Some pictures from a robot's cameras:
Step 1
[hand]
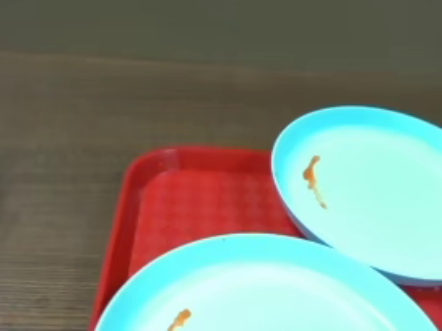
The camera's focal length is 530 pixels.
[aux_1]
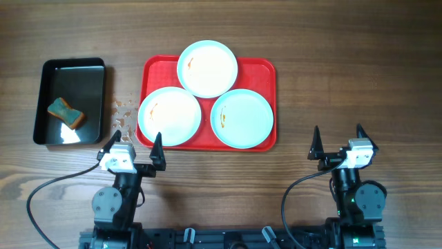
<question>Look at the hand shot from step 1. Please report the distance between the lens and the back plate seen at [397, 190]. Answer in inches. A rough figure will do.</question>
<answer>17 in.</answer>
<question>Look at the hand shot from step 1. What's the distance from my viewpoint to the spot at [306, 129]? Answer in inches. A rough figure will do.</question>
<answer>17 in.</answer>
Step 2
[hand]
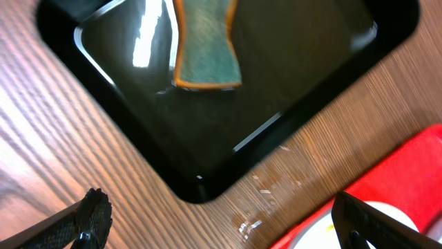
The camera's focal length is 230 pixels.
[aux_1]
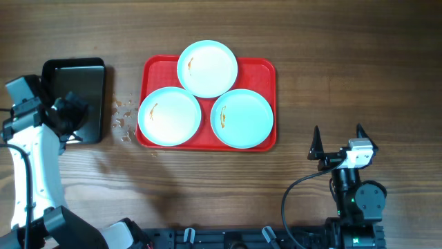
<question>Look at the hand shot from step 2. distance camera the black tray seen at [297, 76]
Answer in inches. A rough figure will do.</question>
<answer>9 in.</answer>
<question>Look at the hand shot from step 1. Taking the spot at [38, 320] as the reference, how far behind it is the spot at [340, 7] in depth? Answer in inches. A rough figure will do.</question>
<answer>12 in.</answer>
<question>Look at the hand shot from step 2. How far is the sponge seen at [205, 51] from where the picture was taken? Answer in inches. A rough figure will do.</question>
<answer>7 in.</answer>
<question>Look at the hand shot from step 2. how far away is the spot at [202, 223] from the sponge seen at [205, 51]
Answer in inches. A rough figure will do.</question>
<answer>6 in.</answer>
